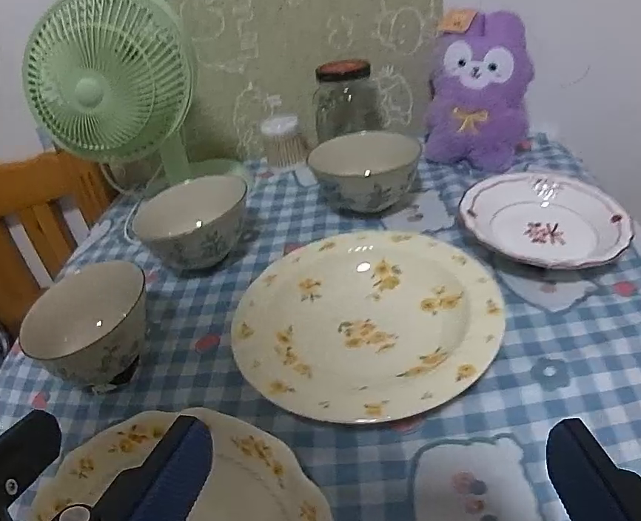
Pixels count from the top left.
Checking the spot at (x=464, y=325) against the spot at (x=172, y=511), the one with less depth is the spot at (x=172, y=511).
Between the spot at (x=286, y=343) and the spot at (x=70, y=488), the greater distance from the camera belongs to the spot at (x=286, y=343).
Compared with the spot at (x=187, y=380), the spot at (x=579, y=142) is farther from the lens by 29.3 centimeters.
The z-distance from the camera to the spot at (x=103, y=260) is 54.3 centimeters.
